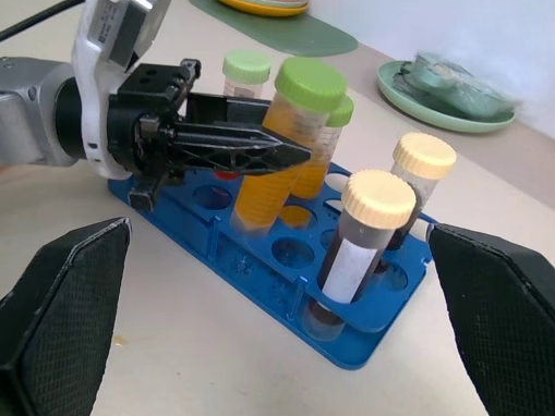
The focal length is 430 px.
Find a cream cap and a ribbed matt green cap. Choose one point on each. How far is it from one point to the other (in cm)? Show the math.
Cream cap: at (378, 198), depth ≈ 20.4 cm
Ribbed matt green cap: at (308, 83), depth ≈ 23.1 cm
Offset across the image ≈ 7.0 cm
Depth offset = 23.1 − 20.4 = 2.7 cm
Total distance = √(offset across the image² + depth offset²) = √(7.0² + 2.7²) = 7.5 cm
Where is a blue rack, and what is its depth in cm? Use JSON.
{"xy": [274, 268], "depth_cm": 26.4}
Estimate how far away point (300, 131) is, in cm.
24.1
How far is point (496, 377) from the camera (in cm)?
7.4
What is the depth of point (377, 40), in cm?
74.7
